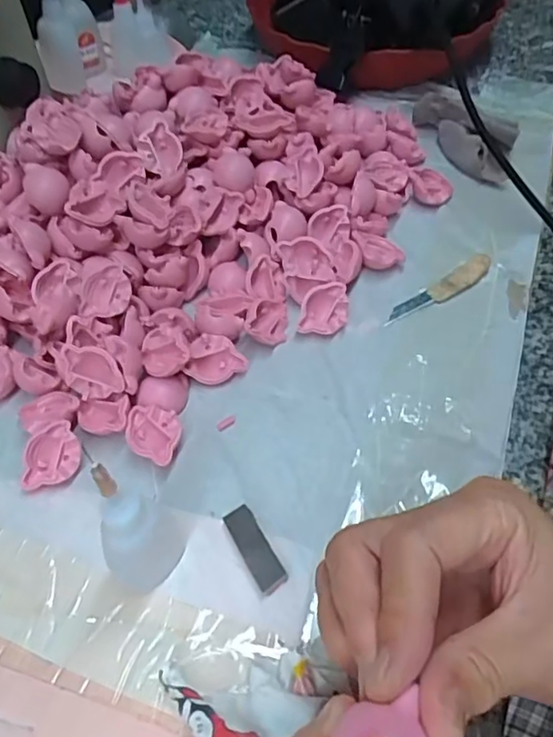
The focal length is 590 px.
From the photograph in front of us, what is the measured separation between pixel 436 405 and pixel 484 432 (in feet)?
0.095

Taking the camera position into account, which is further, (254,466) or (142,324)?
(142,324)

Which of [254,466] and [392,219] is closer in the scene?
[254,466]

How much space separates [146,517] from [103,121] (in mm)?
269

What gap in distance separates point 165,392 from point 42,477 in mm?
77

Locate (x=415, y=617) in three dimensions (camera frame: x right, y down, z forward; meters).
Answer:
(0.040, 0.072, 0.172)

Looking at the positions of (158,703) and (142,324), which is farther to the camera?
(142,324)

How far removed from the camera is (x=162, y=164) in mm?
392

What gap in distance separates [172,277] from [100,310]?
51 mm

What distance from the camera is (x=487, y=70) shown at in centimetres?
58.7

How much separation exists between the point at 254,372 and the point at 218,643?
15.0 cm

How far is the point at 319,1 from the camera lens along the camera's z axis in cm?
53.0

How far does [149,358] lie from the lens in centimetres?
33.8

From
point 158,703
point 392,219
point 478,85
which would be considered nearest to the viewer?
point 158,703

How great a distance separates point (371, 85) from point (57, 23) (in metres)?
0.287

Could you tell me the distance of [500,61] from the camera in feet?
1.959

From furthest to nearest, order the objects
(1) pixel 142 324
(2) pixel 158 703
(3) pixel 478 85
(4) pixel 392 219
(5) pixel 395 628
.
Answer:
(3) pixel 478 85 > (4) pixel 392 219 > (1) pixel 142 324 > (2) pixel 158 703 > (5) pixel 395 628

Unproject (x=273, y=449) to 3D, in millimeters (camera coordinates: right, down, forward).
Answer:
(-2, 43, 318)

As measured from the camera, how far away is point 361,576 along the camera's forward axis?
0.630 feet

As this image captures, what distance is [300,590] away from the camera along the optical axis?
27.4 cm

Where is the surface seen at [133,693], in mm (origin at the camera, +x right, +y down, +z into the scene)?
(-60, 137, 250)

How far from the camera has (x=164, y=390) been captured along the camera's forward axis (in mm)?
332

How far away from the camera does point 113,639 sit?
26.4 cm
